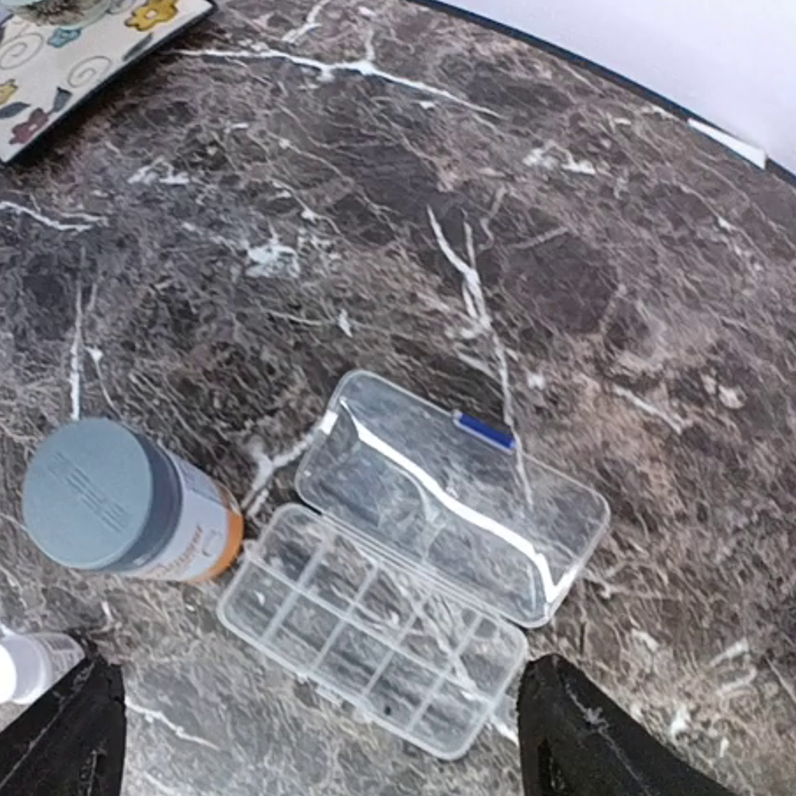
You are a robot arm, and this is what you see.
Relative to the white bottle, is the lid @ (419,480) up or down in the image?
up

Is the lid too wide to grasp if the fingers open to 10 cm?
No.

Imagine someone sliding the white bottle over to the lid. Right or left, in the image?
right

